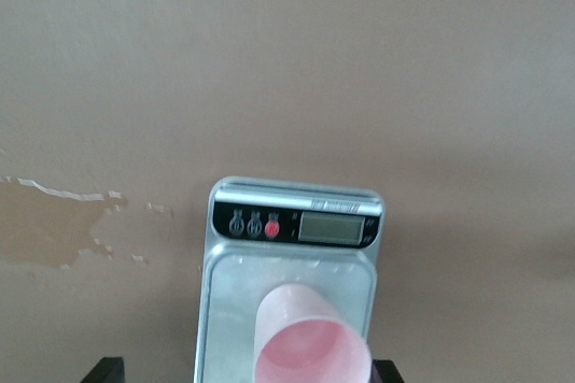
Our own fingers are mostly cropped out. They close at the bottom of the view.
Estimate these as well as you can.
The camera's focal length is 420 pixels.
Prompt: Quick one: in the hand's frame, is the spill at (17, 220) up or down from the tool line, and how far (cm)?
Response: up 4 cm

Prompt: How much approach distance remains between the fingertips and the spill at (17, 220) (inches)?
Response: roughly 7 in

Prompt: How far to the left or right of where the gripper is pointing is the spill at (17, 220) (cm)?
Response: left 20 cm

